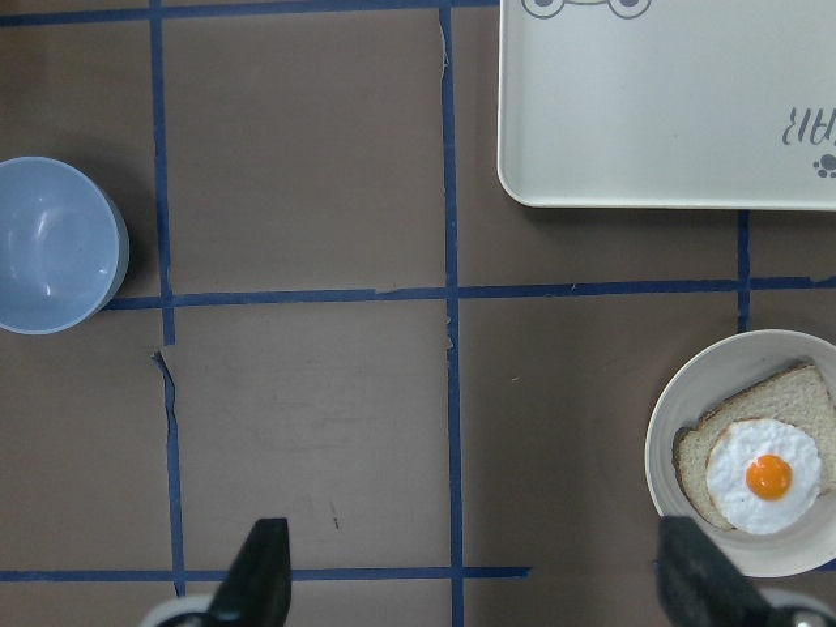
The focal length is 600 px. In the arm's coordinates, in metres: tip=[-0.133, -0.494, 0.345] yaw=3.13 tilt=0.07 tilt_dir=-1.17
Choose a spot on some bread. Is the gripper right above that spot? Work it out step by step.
Bread: pixel (793, 397)
Where the gripper would land: (448, 367)
Error right in the image ~ 0.275 m
Error up in the image ~ -0.025 m
Image right, in the arm's axes = (cos(yaw), sin(yaw)) = (cos(3.13), sin(3.13)) = (-1.000, 0.012)
Image up, in the arm's axes = (-sin(yaw), cos(yaw)) = (-0.012, -1.000)
Move = error right * image right + error up * image up = 0.275 * (-1.000, 0.012) + (-0.025) * (-0.012, -1.000) = (-0.275, 0.028) m
New position = tip + move = (-0.133, -0.494) + (-0.275, 0.028) = (-0.408, -0.466) m
Length of the move = sqrt((-0.275)**2 + 0.028**2) = 0.276 m
Lined up (within 0.02 m)? 0.276 >= 0.02, so no
